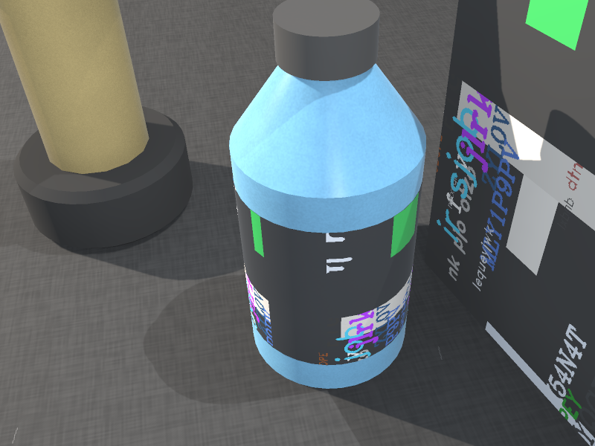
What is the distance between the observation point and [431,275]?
0.289 metres

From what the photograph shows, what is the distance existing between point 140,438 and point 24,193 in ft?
0.438

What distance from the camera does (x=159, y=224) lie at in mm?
311

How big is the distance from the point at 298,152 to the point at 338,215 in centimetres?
2.2

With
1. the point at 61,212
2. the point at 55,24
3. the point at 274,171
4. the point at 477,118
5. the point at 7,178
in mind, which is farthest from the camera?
the point at 7,178

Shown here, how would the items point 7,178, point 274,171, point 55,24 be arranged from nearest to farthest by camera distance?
point 274,171 < point 55,24 < point 7,178

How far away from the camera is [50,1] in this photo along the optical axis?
0.244 meters

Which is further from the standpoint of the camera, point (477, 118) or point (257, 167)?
point (477, 118)

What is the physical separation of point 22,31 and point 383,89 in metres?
0.152

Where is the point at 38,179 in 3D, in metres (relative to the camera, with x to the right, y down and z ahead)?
(-0.119, -0.020, 0.295)

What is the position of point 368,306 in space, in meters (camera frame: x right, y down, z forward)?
(0.024, 0.028, 0.219)

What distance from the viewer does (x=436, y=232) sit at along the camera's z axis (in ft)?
0.904

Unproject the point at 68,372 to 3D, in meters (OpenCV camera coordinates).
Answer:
(-0.091, 0.060, 0.256)

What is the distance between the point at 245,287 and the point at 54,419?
9.3 cm

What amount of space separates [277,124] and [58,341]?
147 millimetres

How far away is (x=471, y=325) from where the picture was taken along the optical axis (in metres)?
0.267

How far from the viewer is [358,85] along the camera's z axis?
182 millimetres

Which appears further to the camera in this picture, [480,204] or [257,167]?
[480,204]

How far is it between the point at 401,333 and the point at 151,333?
0.103 metres

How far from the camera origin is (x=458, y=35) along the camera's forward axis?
0.719 feet

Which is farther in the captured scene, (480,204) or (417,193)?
(480,204)

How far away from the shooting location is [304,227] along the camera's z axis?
0.633 ft

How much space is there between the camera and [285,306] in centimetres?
22.1
